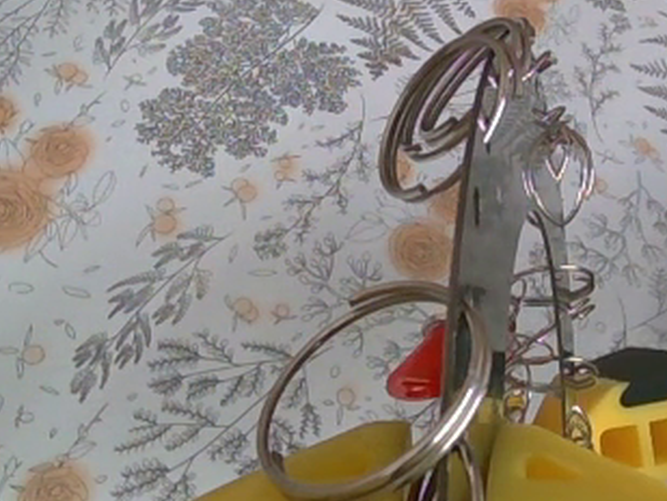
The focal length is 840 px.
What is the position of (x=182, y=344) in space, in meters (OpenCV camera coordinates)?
(-0.073, 0.045, 0.431)

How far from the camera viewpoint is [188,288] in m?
0.443

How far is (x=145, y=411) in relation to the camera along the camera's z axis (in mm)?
414

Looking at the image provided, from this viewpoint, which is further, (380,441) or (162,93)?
(162,93)

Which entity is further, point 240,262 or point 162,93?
point 162,93

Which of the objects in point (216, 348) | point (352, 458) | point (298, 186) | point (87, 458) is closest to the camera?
point (352, 458)

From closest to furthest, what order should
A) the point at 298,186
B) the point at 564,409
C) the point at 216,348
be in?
the point at 564,409 → the point at 216,348 → the point at 298,186

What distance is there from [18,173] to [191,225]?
0.296 feet

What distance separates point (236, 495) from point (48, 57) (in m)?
0.448

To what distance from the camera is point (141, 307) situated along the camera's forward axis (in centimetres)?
43.3

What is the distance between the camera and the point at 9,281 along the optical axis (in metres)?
0.424

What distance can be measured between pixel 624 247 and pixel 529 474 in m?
0.474

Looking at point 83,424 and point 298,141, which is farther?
point 298,141

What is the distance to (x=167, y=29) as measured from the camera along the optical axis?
1.667ft

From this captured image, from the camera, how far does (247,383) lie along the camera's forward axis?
0.431 metres

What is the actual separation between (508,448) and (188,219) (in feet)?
1.276

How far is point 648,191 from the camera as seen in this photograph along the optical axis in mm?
548

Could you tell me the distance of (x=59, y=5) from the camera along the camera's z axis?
497 millimetres

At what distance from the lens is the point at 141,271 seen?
0.441 m

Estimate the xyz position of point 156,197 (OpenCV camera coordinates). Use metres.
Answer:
(-0.093, -0.029, 0.460)

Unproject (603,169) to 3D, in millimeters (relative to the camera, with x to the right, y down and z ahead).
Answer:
(180, -54, 545)

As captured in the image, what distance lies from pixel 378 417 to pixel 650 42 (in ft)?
1.220
